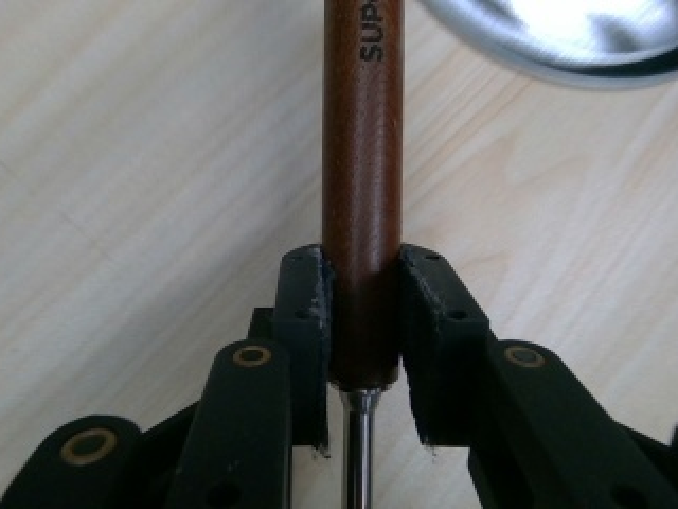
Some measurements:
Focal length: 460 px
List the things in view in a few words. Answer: Black gripper, brown wooden handle with metal shaft, shiny round metal object, light wood-grain surface.
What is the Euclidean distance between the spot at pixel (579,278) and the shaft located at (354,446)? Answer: 9.1 centimeters
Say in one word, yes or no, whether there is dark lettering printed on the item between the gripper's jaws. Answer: Yes
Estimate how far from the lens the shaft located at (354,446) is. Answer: 9.1 centimeters
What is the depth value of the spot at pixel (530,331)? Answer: 13.8 centimeters
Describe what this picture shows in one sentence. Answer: A black robotic gripper holds the brown wooden handle of a utensil with a metal shaft above a light wood-grain surface, with part of a round, shiny metal object at the top right.
